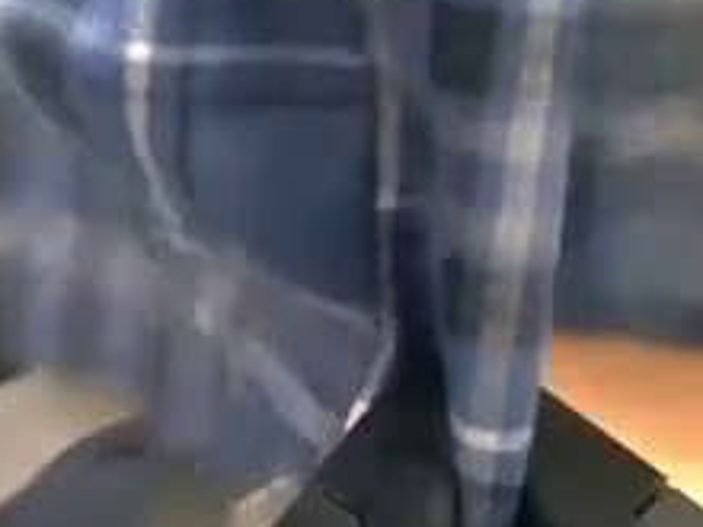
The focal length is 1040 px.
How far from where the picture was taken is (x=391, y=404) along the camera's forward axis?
0.297 ft

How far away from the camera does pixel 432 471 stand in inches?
3.08

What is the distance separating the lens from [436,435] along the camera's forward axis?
84mm

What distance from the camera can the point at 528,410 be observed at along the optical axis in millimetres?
84

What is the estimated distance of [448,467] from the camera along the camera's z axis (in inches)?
3.13
